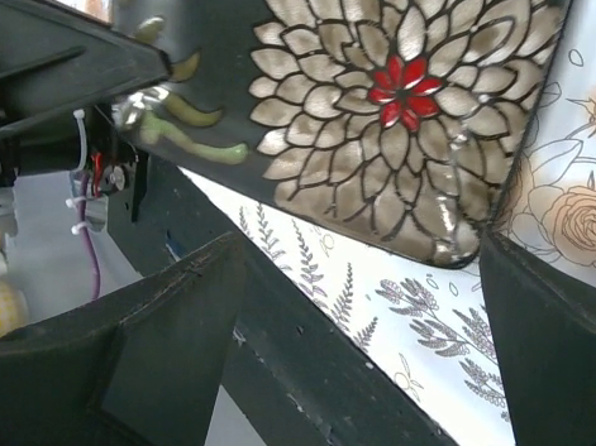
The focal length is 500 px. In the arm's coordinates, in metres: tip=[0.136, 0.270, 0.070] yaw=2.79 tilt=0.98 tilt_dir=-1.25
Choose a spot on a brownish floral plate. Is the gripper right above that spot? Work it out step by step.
Brownish floral plate: at (358, 29)
Going straight down, the gripper lands at: (450, 218)
Offset right in the image ≈ -0.037 m
Offset up in the image ≈ 0.069 m
Image right, in the arm's axes = (cos(yaw), sin(yaw)) = (cos(2.79), sin(2.79)) = (-0.939, 0.344)
Image up, in the arm's axes = (-sin(yaw), cos(yaw)) = (-0.344, -0.939)
Move = offset right * image right + offset up * image up = -0.037 * (-0.939, 0.344) + 0.069 * (-0.344, -0.939) = (0.011, -0.078) m
New position = tip + move = (0.136, 0.270) + (0.011, -0.078) = (0.147, 0.192) m
Length of the move = sqrt(0.011^2 + (-0.078)^2) = 0.079 m
Lined up (within 0.02 m)? 0.079 >= 0.02, so no
